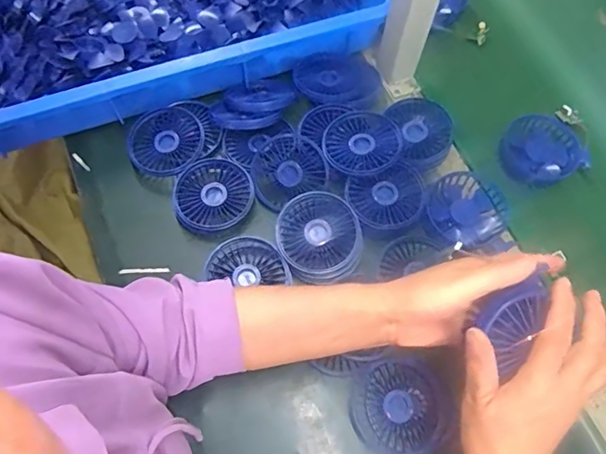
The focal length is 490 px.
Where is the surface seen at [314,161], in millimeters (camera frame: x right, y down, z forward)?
(13, -74, 561)

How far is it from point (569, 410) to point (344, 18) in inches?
18.42

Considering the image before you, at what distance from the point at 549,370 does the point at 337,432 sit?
21.4 cm

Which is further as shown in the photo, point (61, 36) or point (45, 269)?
point (61, 36)

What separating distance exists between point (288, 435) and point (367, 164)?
0.296 m

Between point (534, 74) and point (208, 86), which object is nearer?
point (208, 86)

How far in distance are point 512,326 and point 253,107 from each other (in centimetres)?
37.7

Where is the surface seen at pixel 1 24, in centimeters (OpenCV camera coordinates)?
(-35.7, -24.0, 58.2)

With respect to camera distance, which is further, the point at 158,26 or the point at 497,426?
the point at 158,26

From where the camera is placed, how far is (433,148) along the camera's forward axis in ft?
1.868

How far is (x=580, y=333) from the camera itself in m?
0.369

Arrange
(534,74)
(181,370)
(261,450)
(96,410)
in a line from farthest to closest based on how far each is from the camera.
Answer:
(534,74) → (261,450) → (181,370) → (96,410)

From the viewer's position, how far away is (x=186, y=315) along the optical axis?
0.417 meters

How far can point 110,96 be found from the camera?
544 mm

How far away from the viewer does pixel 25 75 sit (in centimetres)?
56.1

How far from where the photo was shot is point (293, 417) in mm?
482

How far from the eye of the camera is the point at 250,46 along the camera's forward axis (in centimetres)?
56.3

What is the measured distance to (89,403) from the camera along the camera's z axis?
0.277m

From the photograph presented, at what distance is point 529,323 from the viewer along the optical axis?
36.8cm

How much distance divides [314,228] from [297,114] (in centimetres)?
14.9

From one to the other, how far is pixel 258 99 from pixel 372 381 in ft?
1.145

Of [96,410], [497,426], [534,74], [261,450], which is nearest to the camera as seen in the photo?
[96,410]

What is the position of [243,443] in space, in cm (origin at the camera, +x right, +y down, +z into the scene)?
(-5.6, 20.7, 46.9)
